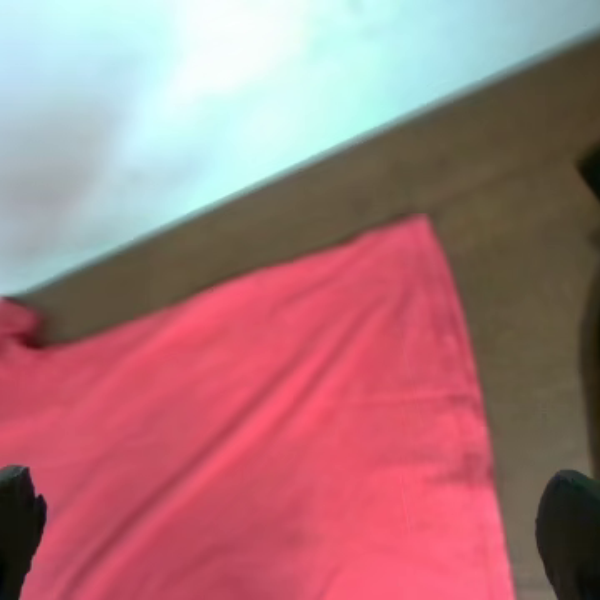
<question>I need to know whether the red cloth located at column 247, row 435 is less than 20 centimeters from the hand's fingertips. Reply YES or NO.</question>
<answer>NO</answer>
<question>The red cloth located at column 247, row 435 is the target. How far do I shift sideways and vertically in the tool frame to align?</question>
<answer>4.0 centimeters left / 24.6 centimeters down</answer>
